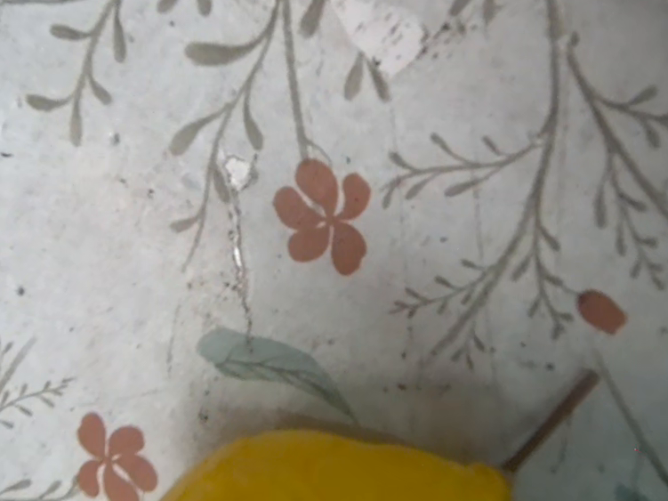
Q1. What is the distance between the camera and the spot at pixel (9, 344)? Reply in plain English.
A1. Looks like 11.9 cm.

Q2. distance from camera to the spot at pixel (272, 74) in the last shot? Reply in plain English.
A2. Its depth is about 10.1 cm.

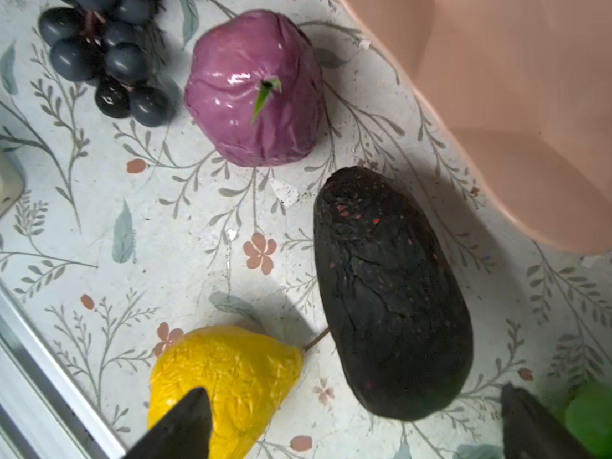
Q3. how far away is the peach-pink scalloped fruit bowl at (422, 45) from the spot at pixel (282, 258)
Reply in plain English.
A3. approx 11.2 cm

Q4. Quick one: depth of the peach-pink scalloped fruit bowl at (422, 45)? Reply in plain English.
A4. Estimated at 12.1 cm.

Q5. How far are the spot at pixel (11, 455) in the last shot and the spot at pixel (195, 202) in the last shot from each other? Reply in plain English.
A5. Close to 16.1 cm.

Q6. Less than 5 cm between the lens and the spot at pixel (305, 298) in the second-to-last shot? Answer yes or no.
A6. No.

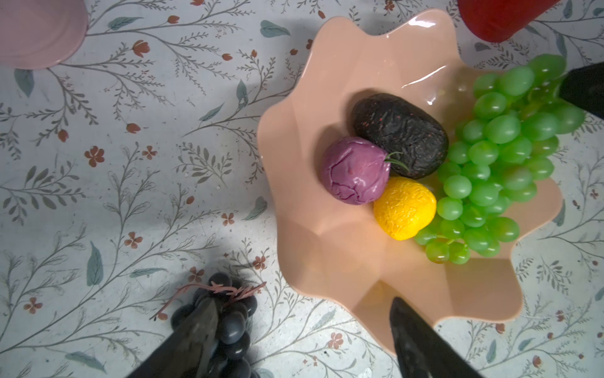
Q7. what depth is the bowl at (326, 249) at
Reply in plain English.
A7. 18.3 cm, roughly.

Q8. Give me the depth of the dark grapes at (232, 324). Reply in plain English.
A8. Its depth is about 14.3 cm.

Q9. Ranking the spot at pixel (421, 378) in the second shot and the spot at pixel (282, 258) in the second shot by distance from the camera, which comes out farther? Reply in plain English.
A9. The farther one is the spot at pixel (282, 258) in the second shot.

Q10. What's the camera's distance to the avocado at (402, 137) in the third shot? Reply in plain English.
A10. Its depth is about 17.7 cm.

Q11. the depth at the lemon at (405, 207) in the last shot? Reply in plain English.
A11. 17.4 cm or so.

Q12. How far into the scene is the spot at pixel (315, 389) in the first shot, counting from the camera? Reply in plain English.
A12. The camera is 11.2 cm from the spot at pixel (315, 389) in the first shot.

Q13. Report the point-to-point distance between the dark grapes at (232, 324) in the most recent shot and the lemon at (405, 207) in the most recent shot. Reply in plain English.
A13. ~15.4 cm

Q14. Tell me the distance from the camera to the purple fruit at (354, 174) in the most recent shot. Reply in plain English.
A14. Around 16.4 cm.

